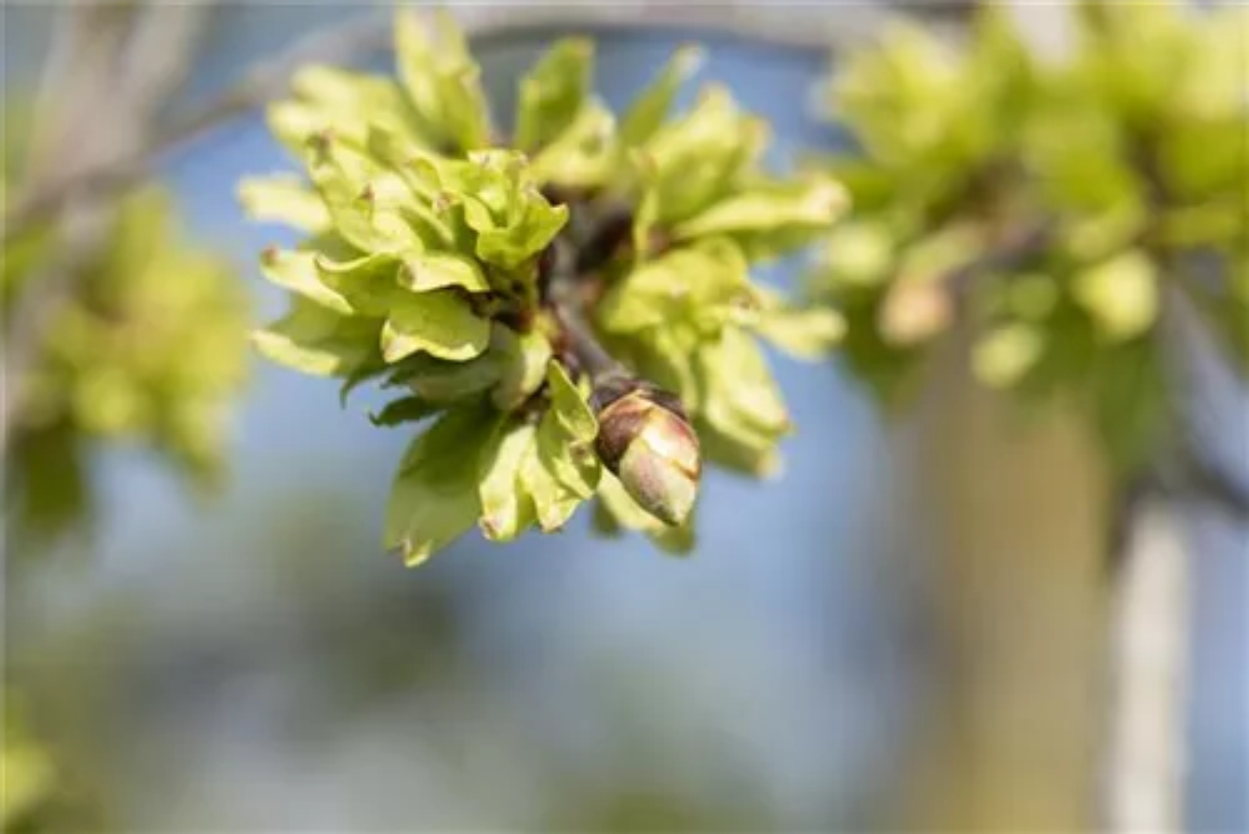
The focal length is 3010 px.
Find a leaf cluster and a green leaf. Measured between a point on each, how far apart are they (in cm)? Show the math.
Leaf cluster: at (515, 253), depth ≈ 15.1 cm
Green leaf: at (770, 210), depth ≈ 16.6 cm
Difference across the image ≈ 1.4 cm
Depth difference = 16.6 - 15.1 = 1.5 cm
Total distance = √(difference across the image² + depth difference²) = √(1.4² + 1.5²) = 2.1 cm
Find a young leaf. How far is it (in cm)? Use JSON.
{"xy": [438, 485], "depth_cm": 15.2}
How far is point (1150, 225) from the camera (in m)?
0.210
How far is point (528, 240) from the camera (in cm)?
15.0
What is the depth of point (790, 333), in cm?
16.6
